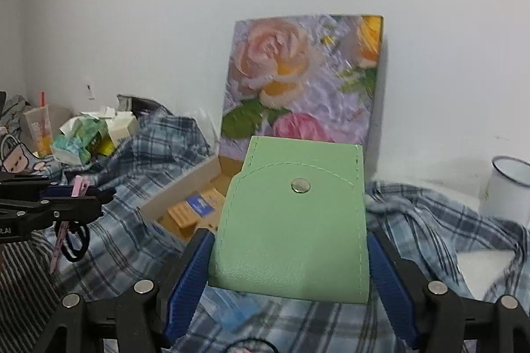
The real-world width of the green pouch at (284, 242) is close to 0.068 metres.
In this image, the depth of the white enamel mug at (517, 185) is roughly 0.280 metres.
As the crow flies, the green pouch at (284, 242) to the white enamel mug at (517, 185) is 0.366 metres.
